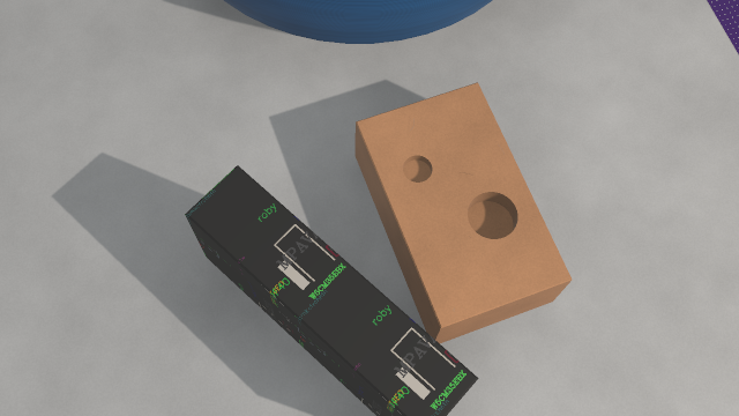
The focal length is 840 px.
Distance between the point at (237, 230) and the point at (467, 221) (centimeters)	9.5
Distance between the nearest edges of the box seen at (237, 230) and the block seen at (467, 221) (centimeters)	1.0
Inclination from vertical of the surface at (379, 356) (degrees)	90
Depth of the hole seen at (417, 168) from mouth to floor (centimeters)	0.5
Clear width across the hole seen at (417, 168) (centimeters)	1.3
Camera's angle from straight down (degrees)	21
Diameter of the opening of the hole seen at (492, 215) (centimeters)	2.1
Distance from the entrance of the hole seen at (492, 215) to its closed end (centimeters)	1.1
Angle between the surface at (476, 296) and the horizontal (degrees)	0
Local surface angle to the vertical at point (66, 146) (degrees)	90
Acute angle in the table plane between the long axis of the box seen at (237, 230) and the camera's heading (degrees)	52
